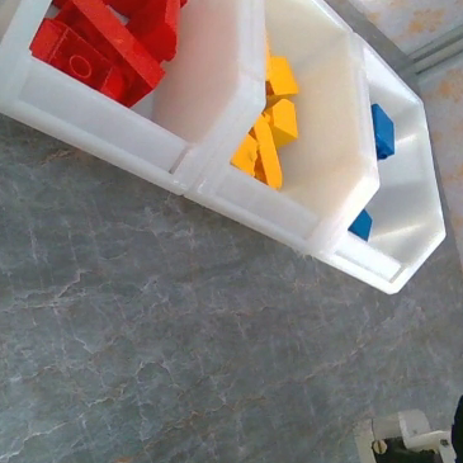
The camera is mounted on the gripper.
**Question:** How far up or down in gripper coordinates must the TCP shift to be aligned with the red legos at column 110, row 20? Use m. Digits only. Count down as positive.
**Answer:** -0.060

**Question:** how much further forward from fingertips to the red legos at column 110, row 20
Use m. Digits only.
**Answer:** 0.230

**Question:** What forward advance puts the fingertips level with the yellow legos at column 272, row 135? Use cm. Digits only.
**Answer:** 30.0

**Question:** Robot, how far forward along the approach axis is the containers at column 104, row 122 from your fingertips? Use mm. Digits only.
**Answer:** 174

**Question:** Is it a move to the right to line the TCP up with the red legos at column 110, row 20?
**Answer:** no

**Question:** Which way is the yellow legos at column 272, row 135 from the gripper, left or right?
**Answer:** right

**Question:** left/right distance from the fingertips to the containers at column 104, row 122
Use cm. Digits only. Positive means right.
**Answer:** -5.0

